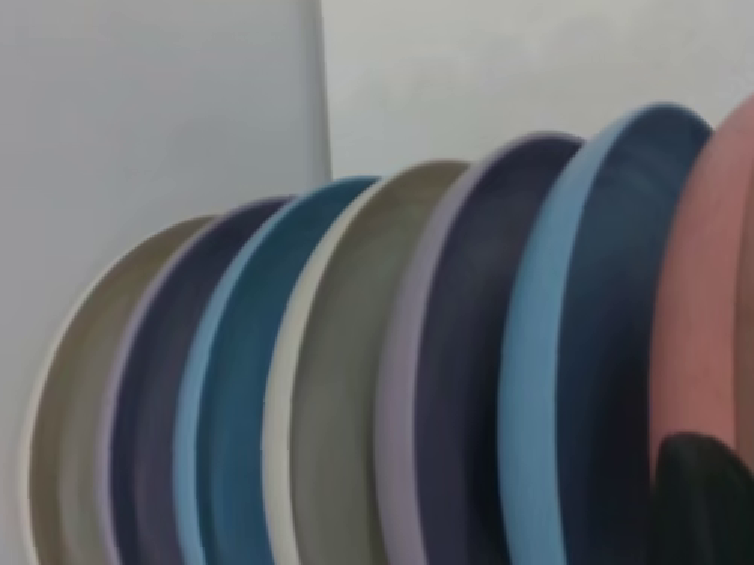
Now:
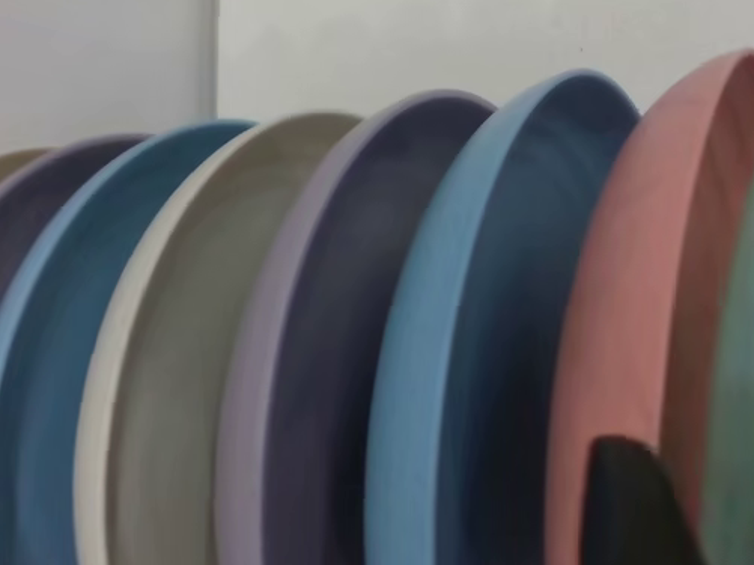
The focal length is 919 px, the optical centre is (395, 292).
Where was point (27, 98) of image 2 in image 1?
[171, 174]
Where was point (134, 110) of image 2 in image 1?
[258, 171]
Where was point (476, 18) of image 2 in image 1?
[556, 50]
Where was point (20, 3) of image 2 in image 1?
[156, 93]
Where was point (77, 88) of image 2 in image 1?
[210, 158]
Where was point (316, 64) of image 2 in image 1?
[414, 108]
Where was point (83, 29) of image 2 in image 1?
[209, 106]
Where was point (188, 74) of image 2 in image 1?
[301, 131]
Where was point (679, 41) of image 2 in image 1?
[750, 51]
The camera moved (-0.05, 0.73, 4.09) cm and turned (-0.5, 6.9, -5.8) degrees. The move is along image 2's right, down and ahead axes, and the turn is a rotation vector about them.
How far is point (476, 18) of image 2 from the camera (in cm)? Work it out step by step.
Same point in image 1: (556, 50)
Lens distortion: small
Without the rotation = (556, 50) rotated by (0.5, -6.9, 5.8) degrees = (468, 57)
Parallax in y = 57 - 18 = 39 px
Pixels from centre = 57 - 292 = -235 px
Depth = (focal length * move down - pixels from centre * move ahead) / parallax = (919 * 0.73 - (-235) * 4.09) / 39 = (670.87 - (-961.15)) / 39 = 1632.02 / 39 = 41.8 cm
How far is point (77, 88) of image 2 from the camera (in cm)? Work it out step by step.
Same point in image 1: (210, 158)
Lens distortion: small
Without the rotation = (210, 158) rotated by (0.5, -6.9, 5.8) degrees = (107, 121)
Parallax in y = 121 - 88 = 33 px
Pixels from centre = 121 - 292 = -171 px
Depth = (focal length * move down - pixels from centre * move ahead) / parallax = (919 * 0.73 - (-171) * 4.09) / 33 = (670.87 - (-699.39)) / 33 = 1370.26 / 33 = 41.5 cm
